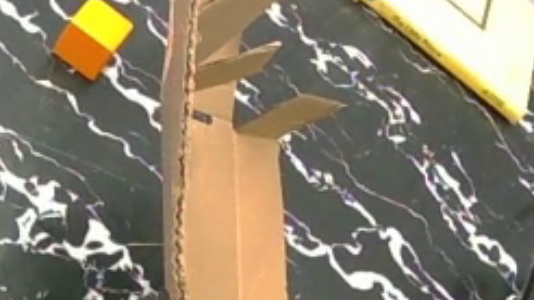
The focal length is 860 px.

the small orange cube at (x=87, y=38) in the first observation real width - 3.1 centimetres
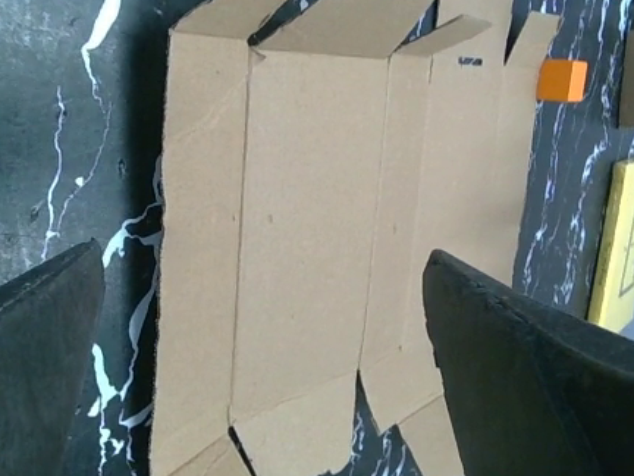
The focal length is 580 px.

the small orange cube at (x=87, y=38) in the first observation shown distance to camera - 46.4 centimetres
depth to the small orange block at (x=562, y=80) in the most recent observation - 40.6 centimetres
